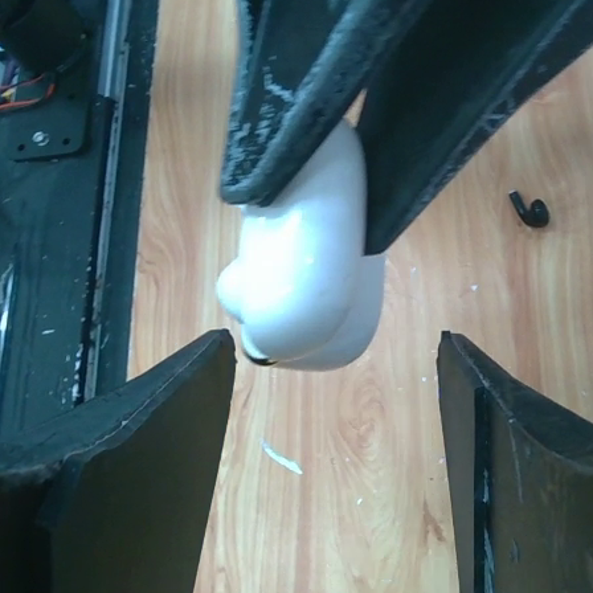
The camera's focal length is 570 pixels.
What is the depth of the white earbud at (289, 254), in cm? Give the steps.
Physical size ≈ 2.5 cm
Opposite edges: (228, 267), (363, 239)
Size in the image = √((363 - 228)² + (267 - 239)²) = 138 px
Distance from the camera = focal length × physical size / size in the image = 570 × 2.5 / 138 = 10.3 cm
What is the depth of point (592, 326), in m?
0.338
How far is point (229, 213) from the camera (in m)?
0.406
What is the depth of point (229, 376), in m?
0.143
